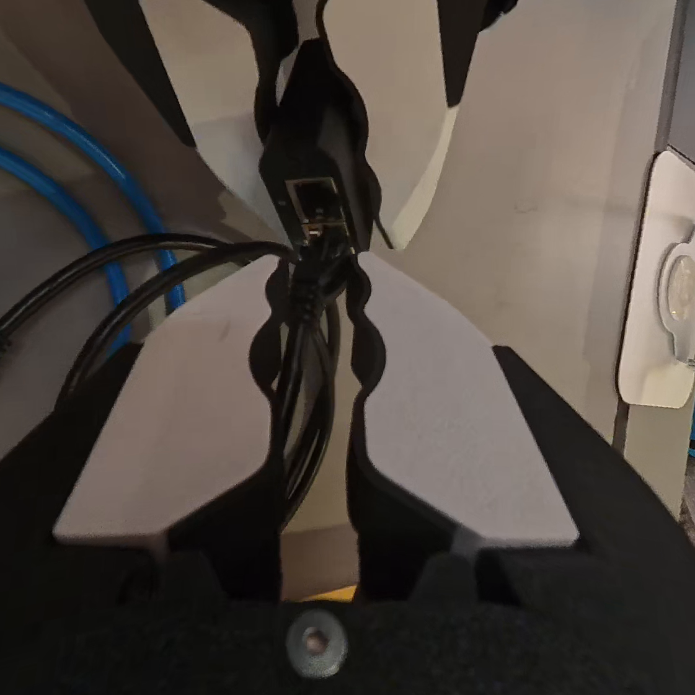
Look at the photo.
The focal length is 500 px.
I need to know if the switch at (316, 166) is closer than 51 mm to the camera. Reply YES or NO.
NO.
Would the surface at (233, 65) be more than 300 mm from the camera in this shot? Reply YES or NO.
NO.
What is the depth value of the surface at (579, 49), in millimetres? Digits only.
347
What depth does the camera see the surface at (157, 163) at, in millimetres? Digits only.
185
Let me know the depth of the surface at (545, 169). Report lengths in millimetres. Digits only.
343
